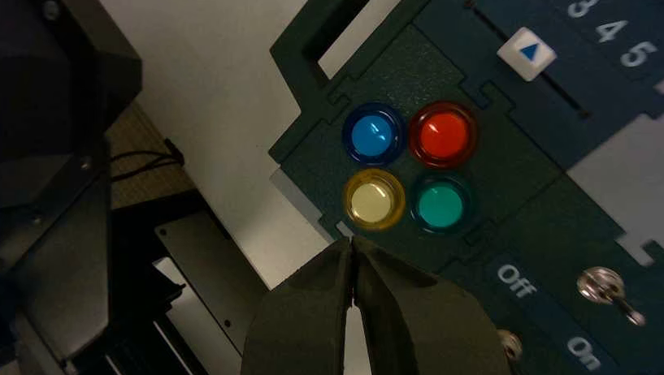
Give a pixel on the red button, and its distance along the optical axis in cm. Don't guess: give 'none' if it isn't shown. (442, 134), 15.7 centimeters
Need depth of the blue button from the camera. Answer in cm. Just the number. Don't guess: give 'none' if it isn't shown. 16.6
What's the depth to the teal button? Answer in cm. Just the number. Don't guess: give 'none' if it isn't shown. 16.3
